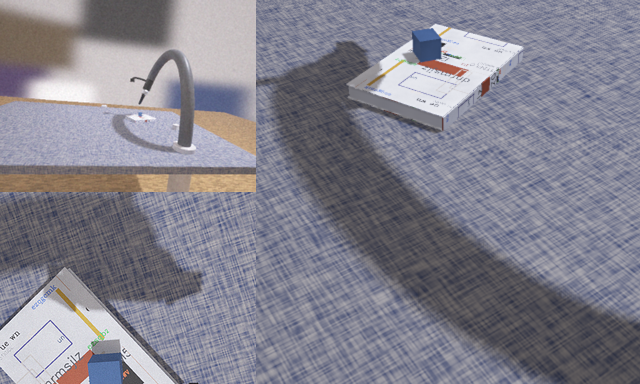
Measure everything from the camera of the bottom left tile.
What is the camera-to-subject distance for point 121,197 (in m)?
0.236

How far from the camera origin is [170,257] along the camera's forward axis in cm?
23.6

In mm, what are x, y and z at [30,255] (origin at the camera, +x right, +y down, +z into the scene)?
(-102, -34, 241)

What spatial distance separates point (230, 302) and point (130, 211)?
5.32 inches

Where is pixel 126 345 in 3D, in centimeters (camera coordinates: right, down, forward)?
(-0.2, 5.6, 22.3)

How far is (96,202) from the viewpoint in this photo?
0.778ft

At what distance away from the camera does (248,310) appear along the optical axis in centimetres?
23.4

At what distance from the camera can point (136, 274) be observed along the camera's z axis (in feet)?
0.778

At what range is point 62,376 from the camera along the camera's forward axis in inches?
8.89

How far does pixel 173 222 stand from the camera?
0.235 metres

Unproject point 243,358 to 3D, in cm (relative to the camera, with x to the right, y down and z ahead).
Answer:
(11.6, 7.1, 23.5)

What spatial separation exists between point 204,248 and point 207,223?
0.024 meters

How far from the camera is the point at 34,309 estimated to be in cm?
22.5

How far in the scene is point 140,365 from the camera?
8.77 inches
